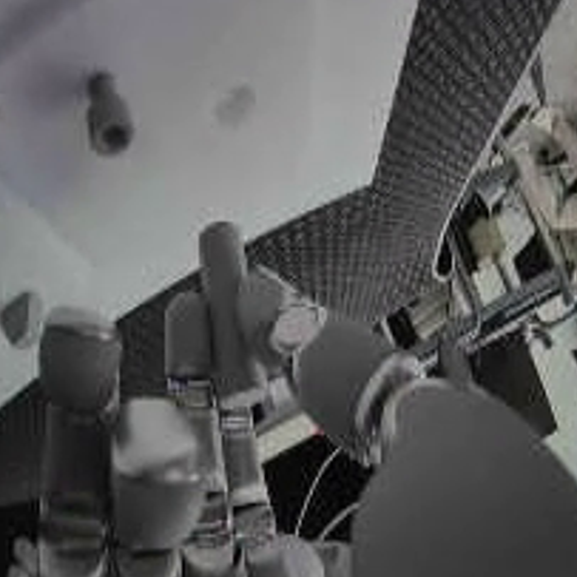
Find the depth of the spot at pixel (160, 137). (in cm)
Approx. 14.2 centimeters
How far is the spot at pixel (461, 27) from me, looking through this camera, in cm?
Approx. 16.8 centimeters
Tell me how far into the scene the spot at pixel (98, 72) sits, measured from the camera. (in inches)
Approx. 4.2 inches
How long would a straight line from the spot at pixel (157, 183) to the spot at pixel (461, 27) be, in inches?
Approx. 6.0 inches
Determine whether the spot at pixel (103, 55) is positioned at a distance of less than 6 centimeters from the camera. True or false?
False
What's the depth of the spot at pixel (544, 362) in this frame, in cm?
Approx. 272.2 centimeters
